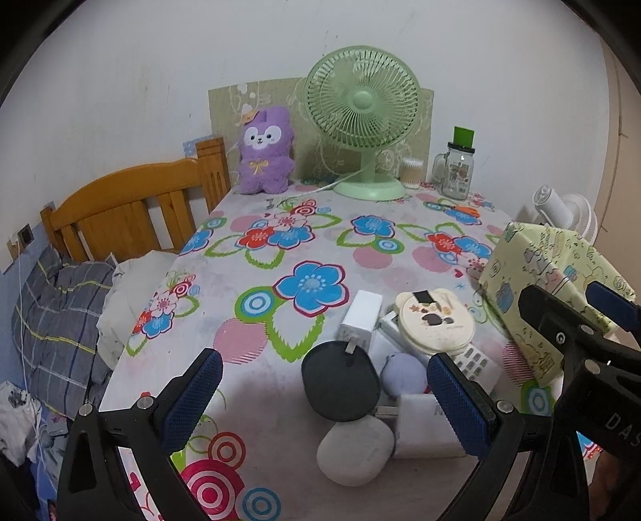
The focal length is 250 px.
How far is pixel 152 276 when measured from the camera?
404 millimetres

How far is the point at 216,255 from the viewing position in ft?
1.108

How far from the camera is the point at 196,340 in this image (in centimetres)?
21.9

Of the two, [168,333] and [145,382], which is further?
[168,333]

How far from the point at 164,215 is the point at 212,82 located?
0.413 metres

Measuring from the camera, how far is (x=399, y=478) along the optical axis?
0.123 meters

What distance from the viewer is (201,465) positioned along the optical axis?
126 millimetres

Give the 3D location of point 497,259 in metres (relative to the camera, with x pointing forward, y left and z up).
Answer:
(0.228, -0.198, 0.024)

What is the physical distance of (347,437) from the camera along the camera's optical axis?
0.445 ft

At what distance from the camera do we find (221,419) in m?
0.159

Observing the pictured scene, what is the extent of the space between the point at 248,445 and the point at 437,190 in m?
0.667

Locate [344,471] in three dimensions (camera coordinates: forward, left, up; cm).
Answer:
(11.8, -1.3, -11.8)

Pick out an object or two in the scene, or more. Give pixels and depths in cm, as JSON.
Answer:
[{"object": "purple plush", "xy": [265, 152], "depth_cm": 48.6}, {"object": "white plug adapter", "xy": [361, 317], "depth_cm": 19.7}, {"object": "flowered tablecloth", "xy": [257, 265], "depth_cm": 31.7}, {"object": "black round disc", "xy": [341, 385], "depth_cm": 16.9}, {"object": "cream bear-shaped compact", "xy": [435, 321], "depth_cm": 19.8}, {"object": "lilac round case", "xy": [403, 373], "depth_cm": 18.1}]

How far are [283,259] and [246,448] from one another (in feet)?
0.776

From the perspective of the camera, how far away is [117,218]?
588mm

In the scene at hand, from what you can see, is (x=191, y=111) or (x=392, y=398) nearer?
(x=392, y=398)

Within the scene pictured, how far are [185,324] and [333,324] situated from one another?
16.0cm

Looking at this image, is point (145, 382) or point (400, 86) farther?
point (400, 86)
